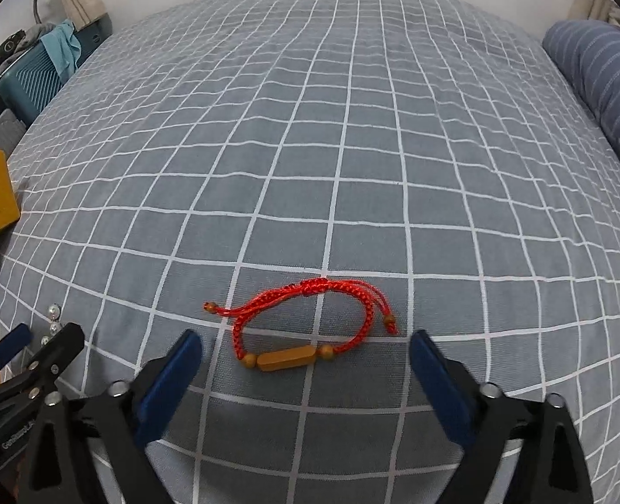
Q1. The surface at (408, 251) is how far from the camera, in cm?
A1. 15.5 cm

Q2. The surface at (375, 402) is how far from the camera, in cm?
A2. 11.3 cm

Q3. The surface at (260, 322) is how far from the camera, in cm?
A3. 13.6 cm

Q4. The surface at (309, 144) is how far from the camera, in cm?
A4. 20.8 cm

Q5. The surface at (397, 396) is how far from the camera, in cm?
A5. 11.4 cm

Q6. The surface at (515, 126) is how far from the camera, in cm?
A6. 23.4 cm

